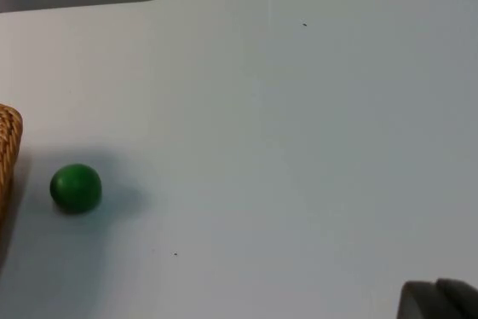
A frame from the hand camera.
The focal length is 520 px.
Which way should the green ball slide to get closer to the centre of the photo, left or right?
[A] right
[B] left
[A] right
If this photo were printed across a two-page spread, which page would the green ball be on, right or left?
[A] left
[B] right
[A] left
